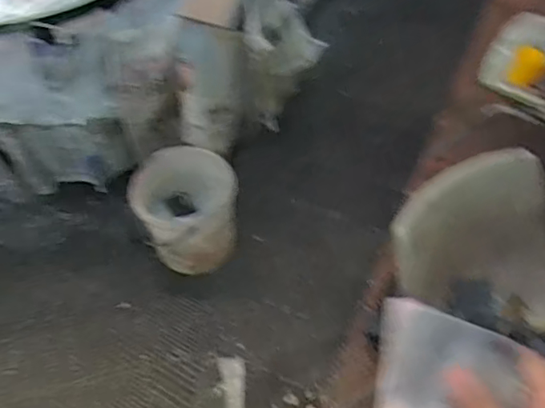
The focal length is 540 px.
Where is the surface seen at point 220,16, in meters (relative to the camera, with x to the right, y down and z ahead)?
(-0.151, -0.548, 1.574)

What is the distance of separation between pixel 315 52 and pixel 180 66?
599 millimetres

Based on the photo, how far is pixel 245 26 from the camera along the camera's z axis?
160.9cm

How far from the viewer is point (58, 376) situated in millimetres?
1525

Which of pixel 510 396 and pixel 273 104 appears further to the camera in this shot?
pixel 273 104

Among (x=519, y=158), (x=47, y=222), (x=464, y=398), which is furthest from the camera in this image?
(x=47, y=222)

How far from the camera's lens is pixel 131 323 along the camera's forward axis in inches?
63.85

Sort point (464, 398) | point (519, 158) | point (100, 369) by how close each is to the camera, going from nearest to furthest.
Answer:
point (464, 398) < point (519, 158) < point (100, 369)

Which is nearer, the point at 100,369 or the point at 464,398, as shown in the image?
the point at 464,398

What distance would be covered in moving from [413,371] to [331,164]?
153.7 cm

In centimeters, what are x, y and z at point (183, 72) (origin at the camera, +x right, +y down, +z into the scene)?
(-26.0, -38.7, 158.1)

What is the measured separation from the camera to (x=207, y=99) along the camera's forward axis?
1.821m

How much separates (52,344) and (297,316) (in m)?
0.733

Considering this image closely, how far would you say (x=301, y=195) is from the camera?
191.4cm

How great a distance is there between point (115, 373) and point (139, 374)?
2.76 inches

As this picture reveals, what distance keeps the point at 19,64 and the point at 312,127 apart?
0.984 metres

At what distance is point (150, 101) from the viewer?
1.605 m

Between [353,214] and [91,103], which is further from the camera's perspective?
[353,214]

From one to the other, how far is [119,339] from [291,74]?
3.559 feet

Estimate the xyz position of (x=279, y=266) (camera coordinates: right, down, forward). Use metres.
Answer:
(0.023, 0.213, 1.836)

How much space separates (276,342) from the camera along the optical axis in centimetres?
158.2

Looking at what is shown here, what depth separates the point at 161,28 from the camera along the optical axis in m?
1.504

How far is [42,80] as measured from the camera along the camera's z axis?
1.466 metres
